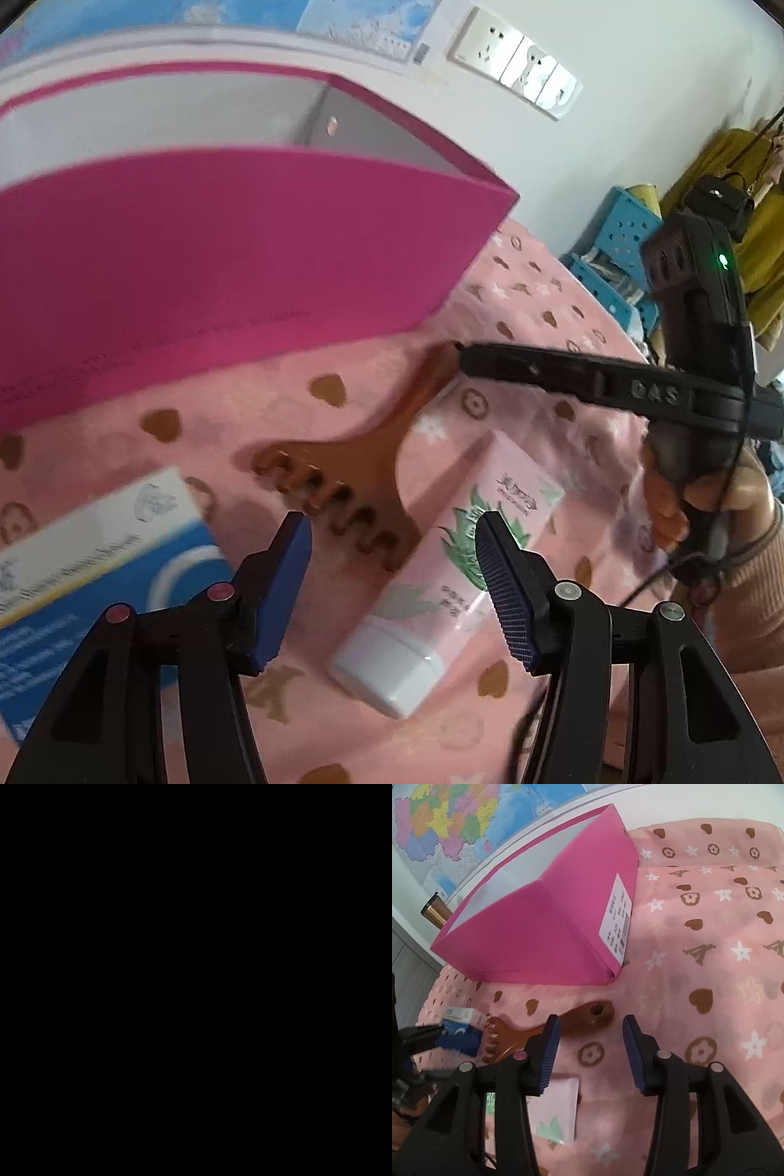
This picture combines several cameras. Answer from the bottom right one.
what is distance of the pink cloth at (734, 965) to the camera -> 0.109 m.
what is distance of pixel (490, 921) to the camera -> 0.111 m.
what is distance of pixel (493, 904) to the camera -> 0.095 m.
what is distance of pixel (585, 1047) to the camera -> 0.133 m.
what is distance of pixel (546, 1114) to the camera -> 0.100 m.
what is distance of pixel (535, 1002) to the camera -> 0.184 m.
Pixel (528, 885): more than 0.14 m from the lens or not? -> No.
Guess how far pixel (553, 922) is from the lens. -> 0.100 m.
